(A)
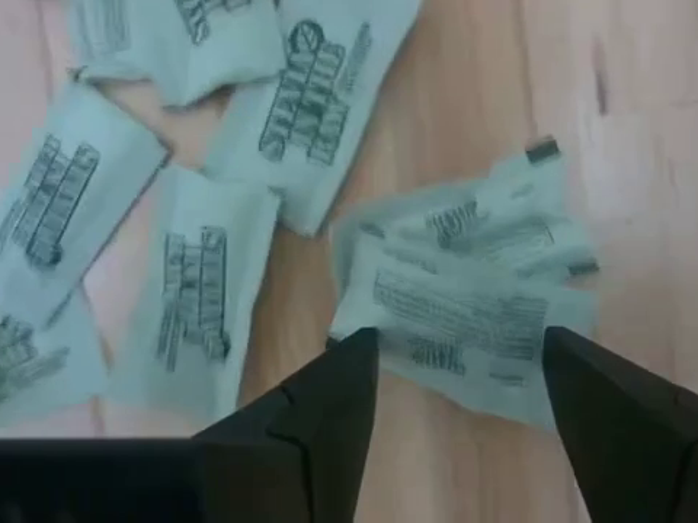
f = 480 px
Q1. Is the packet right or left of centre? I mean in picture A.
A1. left

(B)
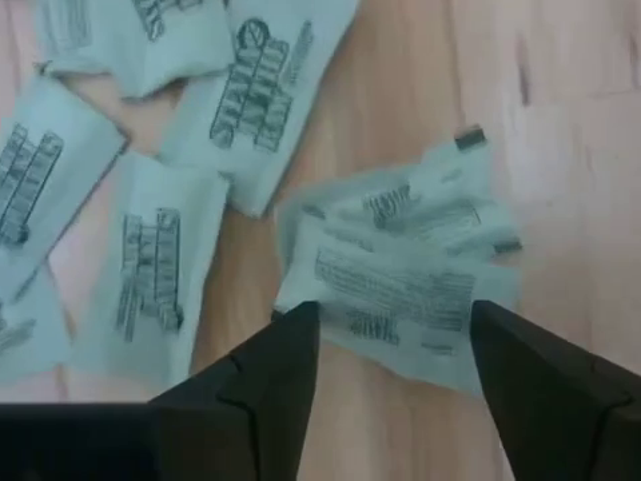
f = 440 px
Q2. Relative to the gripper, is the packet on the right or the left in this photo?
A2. left

